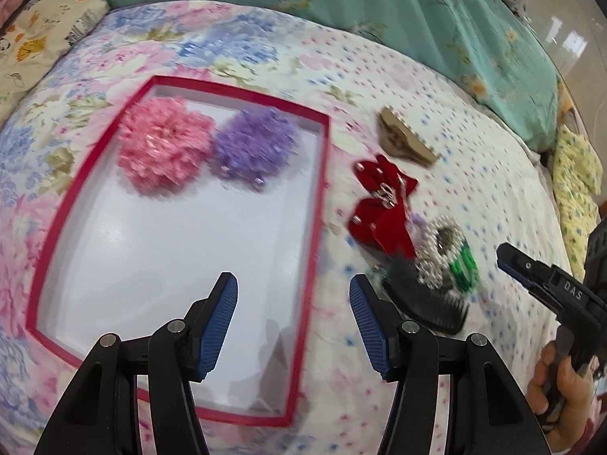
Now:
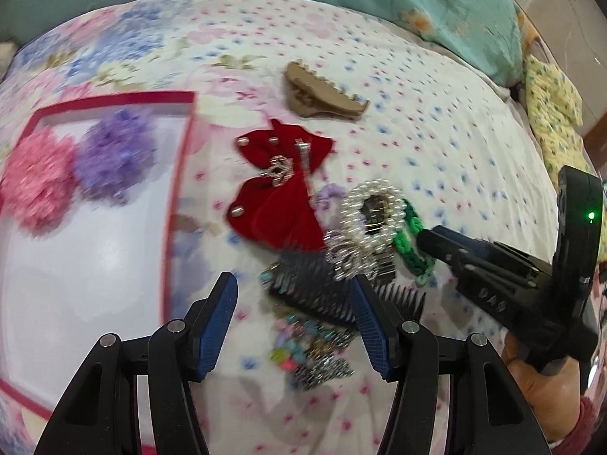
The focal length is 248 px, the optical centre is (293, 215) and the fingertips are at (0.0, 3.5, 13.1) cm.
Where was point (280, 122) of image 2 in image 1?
[384, 158]
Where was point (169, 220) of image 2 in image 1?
[315, 216]
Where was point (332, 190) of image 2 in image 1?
[415, 218]
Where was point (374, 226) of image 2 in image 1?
[442, 249]
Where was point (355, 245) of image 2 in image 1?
[432, 260]
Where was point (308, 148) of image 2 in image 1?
[405, 184]
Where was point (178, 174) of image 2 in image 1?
[321, 180]
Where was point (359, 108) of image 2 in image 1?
[433, 159]
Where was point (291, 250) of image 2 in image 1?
[396, 256]
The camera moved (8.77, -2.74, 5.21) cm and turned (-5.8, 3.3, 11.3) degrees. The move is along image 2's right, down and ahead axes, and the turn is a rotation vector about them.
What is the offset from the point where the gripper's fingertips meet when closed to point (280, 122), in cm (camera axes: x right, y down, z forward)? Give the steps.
Match in image 1: (384, 158)
Lens distortion: too large to triangulate
Depth ≈ 22.3 cm
Right of the camera ≈ -1.2 cm
Down from the camera ≈ -8.8 cm
Offset = (right, down, depth) - fingertips = (-1.2, -8.8, 22.3) - (0.0, 3.5, 13.1) = (-1.2, -12.3, 9.2) cm
Would closing now pinch that exact spot? no
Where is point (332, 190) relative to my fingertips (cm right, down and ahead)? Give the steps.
Match in image 1: (415, 218)
Lens distortion: too large to triangulate
Depth ≈ 21.9 cm
Right of the camera = (x - centre x) × depth / focal length = (332 - 293) × 21.9 / 248 = 3.4 cm
Down from the camera = (y - centre y) × depth / focal length = (190 - 215) × 21.9 / 248 = -2.2 cm
Offset = (right, down, depth) - fingertips = (3.4, -2.2, 21.9) - (0.0, 3.5, 13.1) = (3.4, -5.7, 8.8) cm
Would closing now pinch that exact spot? no
